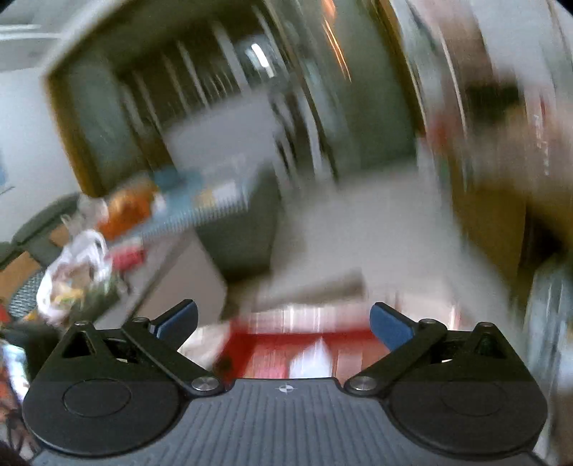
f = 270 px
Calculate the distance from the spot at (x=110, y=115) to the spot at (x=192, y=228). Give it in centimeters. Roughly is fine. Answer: That's roughly 234 centimeters.
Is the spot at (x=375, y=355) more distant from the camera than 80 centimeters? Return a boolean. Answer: false
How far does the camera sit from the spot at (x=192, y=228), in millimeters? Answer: Maybe 843 millimeters.
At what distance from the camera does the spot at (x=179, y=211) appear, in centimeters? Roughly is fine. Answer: Approximately 108 centimeters.
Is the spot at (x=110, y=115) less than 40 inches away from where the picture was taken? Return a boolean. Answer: false
